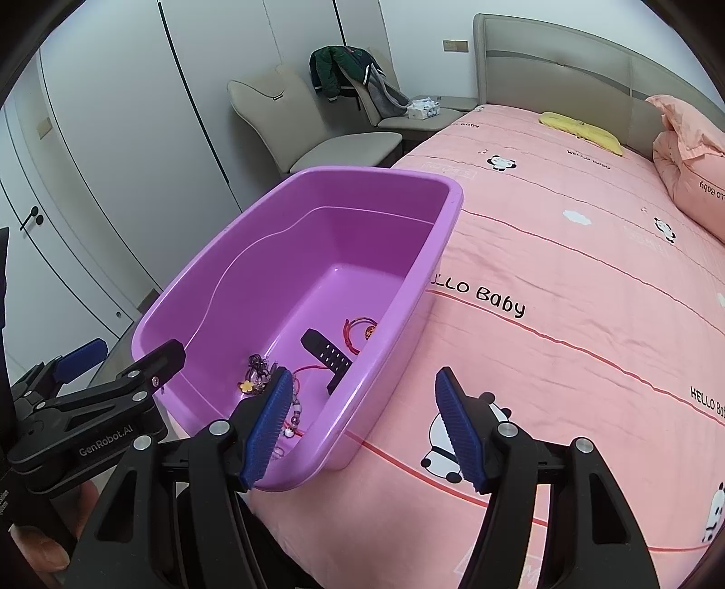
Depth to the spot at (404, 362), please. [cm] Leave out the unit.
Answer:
32.4
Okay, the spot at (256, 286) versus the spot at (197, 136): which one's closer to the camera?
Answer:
spot at (256, 286)
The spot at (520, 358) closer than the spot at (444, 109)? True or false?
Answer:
True.
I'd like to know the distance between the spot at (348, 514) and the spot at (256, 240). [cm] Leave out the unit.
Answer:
35.8
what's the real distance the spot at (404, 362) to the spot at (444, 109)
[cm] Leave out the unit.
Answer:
151.1
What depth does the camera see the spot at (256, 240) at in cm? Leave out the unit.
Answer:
34.5
